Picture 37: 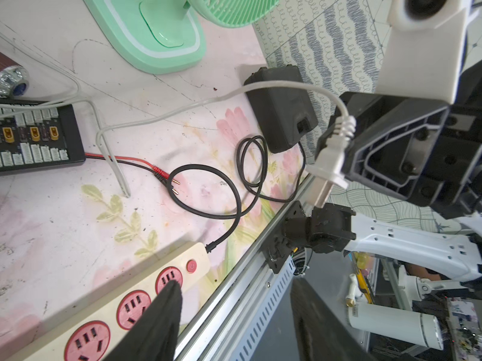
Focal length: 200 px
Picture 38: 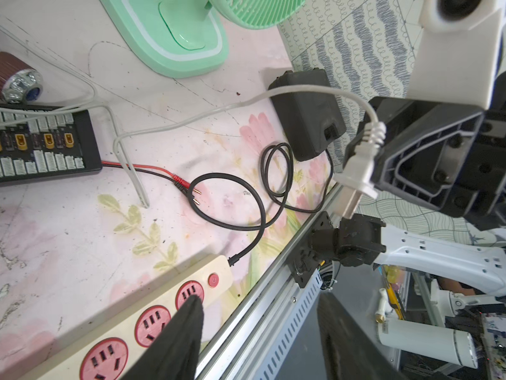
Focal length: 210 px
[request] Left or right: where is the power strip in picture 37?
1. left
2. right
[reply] 1
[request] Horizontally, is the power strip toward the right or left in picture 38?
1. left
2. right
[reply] 1
